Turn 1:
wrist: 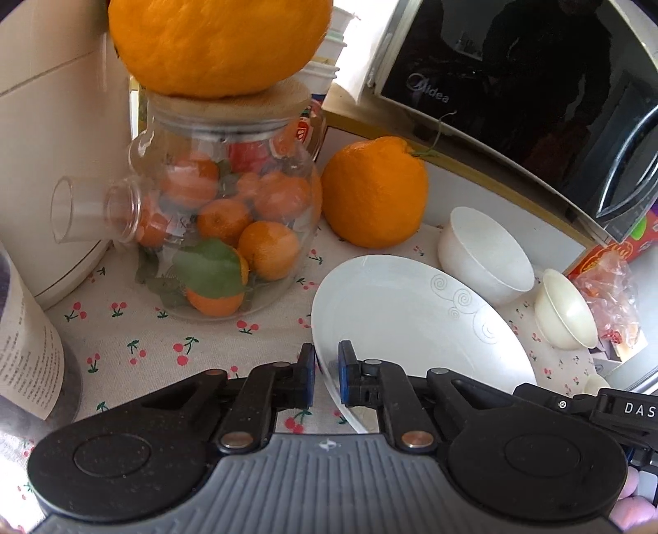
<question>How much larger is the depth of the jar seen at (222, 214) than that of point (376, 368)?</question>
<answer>Around 43 millimetres deeper.</answer>
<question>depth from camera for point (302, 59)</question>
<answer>Roughly 99 millimetres.</answer>
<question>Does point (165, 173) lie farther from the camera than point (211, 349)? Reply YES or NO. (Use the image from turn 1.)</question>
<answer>NO</answer>
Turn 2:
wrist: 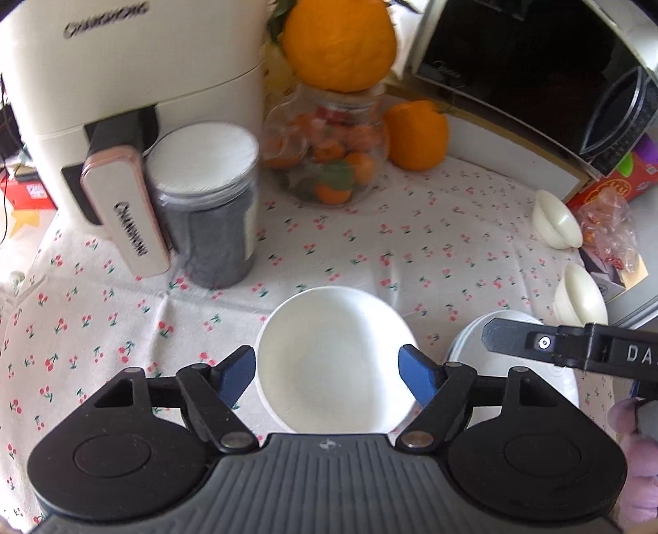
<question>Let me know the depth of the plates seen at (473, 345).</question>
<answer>It's 250 millimetres away.</answer>
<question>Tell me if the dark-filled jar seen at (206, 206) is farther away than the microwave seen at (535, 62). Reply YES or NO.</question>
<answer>NO</answer>
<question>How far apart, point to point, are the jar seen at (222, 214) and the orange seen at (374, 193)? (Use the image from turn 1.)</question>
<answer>Roughly 118 millimetres.</answer>
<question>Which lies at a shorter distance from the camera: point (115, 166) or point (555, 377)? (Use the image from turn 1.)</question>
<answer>Point (115, 166) is the nearer one.</answer>
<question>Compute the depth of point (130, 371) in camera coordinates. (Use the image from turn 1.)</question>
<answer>Depth: 138 millimetres.</answer>
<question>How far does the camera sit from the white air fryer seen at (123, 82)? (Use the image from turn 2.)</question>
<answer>125 millimetres from the camera.</answer>
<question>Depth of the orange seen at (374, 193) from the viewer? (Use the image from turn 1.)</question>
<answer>Roughly 220 millimetres.</answer>
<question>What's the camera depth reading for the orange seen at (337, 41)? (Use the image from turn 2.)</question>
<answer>The depth is 164 millimetres.</answer>
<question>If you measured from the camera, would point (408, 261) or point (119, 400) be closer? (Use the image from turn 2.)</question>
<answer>point (119, 400)</answer>
